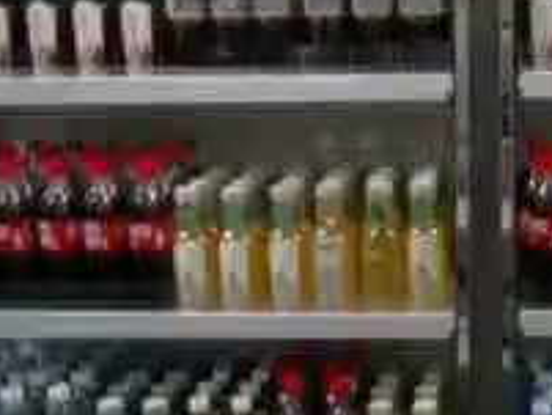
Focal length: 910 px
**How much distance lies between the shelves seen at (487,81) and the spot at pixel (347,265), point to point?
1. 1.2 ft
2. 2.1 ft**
1. 1.2 ft

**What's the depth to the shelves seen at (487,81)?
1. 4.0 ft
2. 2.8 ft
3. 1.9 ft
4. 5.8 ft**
1. 4.0 ft

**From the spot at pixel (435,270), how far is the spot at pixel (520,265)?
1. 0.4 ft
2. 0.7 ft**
1. 0.4 ft

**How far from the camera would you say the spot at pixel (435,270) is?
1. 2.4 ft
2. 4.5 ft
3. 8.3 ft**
2. 4.5 ft

